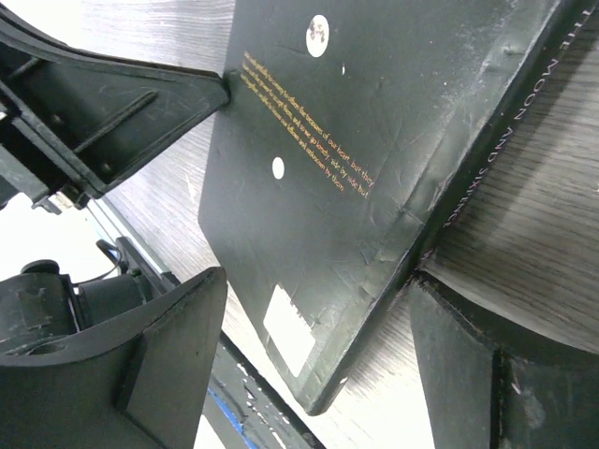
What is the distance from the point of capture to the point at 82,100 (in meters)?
0.19

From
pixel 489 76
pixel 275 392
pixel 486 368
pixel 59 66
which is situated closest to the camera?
pixel 486 368

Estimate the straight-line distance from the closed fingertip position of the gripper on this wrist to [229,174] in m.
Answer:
0.10

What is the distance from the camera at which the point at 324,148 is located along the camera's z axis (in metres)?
0.16

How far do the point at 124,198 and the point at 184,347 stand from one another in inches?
16.60

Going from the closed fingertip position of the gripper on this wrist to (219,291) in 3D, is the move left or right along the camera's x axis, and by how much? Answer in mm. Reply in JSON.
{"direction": "left", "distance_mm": 34}

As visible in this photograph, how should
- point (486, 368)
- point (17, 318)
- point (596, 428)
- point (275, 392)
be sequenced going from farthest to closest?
point (17, 318) → point (275, 392) → point (486, 368) → point (596, 428)

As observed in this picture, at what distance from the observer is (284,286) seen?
0.19 m

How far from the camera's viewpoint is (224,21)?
241 mm

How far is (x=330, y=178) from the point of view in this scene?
15.5 centimetres

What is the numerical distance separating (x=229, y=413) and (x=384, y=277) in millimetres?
259

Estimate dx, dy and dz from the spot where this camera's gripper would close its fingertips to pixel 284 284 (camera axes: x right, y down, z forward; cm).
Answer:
(-1.3, 0.9, 4.4)

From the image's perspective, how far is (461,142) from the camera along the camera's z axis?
0.353 ft

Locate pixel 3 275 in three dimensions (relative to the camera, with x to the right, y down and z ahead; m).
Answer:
(-0.445, 0.077, 0.629)

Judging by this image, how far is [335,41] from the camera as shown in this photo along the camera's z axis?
144 millimetres

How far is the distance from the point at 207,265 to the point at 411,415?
0.662 feet

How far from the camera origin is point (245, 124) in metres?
0.21

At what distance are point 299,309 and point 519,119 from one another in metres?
0.12

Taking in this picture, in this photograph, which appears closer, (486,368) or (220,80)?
(486,368)

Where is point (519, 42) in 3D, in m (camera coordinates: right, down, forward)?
(0.052, -0.043, 0.093)

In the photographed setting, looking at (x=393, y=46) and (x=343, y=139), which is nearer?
(x=393, y=46)

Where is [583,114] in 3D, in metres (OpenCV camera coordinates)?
(0.076, -0.030, 0.104)

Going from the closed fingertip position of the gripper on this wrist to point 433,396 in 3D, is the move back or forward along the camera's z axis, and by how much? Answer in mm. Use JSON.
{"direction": "back", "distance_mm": 37}

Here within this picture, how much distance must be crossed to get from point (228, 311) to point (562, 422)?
0.899 ft

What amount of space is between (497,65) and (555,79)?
0.02 metres

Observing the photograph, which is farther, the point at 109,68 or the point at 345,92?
the point at 109,68

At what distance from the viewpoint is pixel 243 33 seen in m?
0.20
